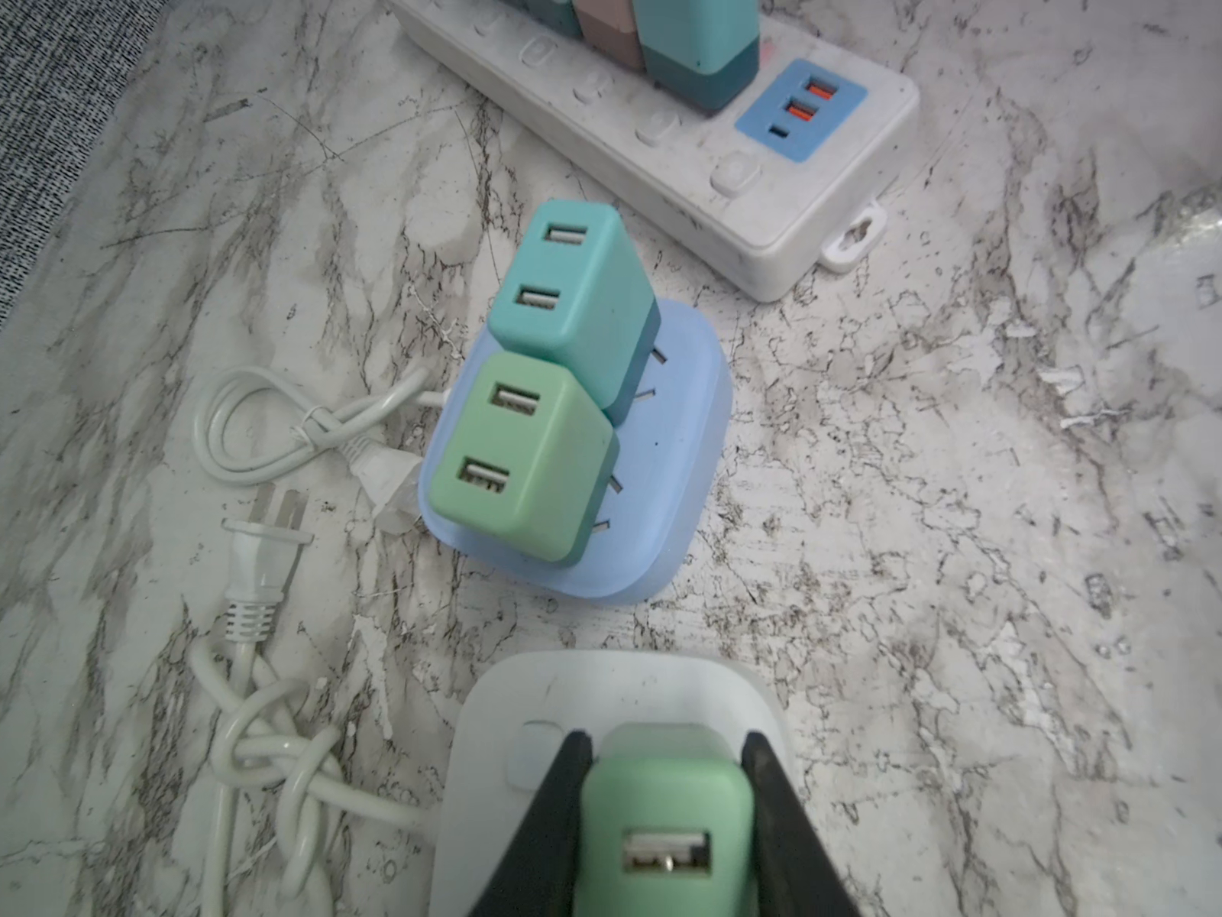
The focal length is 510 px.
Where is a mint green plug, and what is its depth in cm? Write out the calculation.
Pixel: (667, 807)
Edge pixels: (580, 820), (753, 820)
Size in the image = 753 - 580 = 173 px
Actual size ≈ 2.5 cm
Distance from the camera = focal length * actual size / size in the image = 510 * 2.5 / 173 = 7.4 cm
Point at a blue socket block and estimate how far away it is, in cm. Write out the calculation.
Pixel: (809, 100)
Edge pixels: (767, 146), (834, 73)
Size in the image = sqrt((834 - 767)^2 + (146 - 73)^2) = 99 px
Actual size ≈ 3.3 cm
Distance from the camera = focal length * actual size / size in the image = 510 * 3.3 / 99 = 17.0 cm
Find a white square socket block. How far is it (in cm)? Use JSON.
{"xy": [769, 215], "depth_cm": 16.8}
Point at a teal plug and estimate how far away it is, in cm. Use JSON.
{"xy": [575, 310], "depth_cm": 11.9}
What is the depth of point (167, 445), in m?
0.251
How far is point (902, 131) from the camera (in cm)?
17.1
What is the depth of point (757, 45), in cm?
17.6
